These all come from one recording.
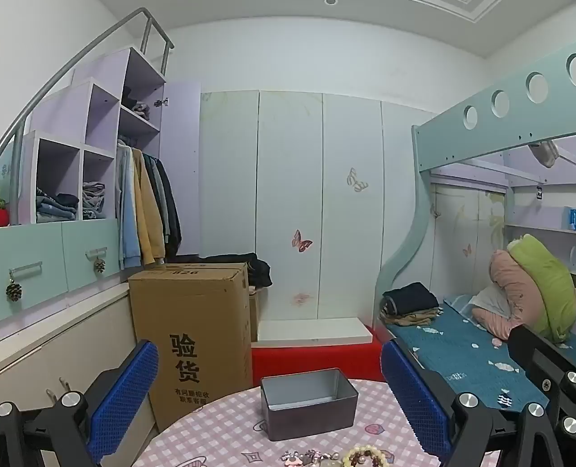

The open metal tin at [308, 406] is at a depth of 0.3 m.
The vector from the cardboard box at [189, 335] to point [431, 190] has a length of 1.7 m.
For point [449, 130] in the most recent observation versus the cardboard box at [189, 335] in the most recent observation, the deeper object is point [449, 130] in the most recent observation.
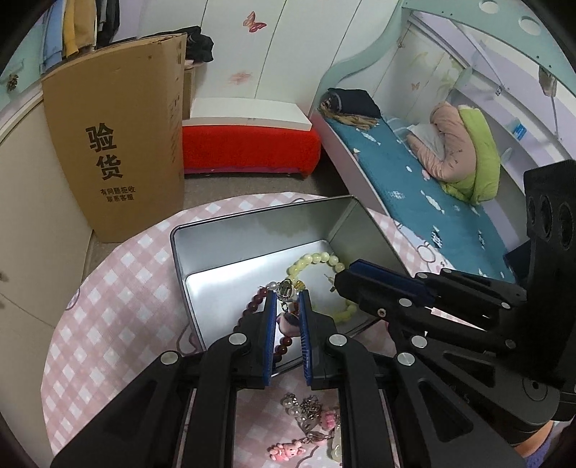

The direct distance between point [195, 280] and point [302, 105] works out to 1.5 m.
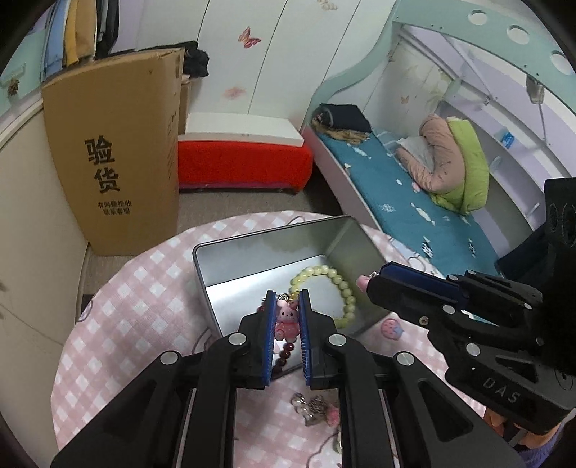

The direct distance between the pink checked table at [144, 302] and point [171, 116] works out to 0.7 m.
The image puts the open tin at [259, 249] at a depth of 0.2 m.
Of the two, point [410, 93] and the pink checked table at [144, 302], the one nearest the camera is the pink checked table at [144, 302].
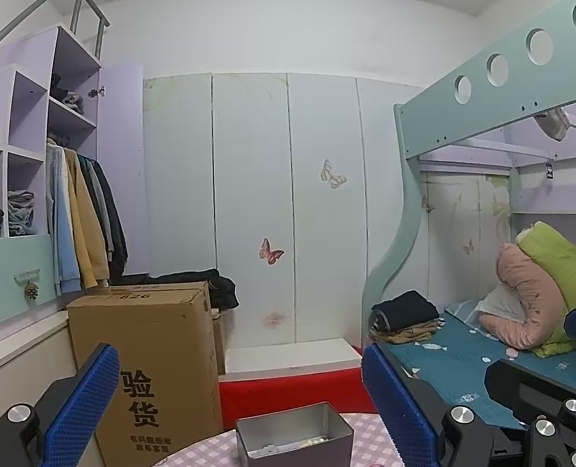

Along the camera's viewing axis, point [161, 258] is 1.6 m out.
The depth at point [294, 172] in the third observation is 1.3 m.
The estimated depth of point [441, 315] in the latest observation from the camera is 1.8 m.
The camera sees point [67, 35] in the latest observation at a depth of 1.0 m.
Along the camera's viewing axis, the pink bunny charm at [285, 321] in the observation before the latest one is 0.1 m out.
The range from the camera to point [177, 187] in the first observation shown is 1.6 m.
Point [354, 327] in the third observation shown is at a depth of 0.2 m.
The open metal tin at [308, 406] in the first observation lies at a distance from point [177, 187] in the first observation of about 1.5 m.
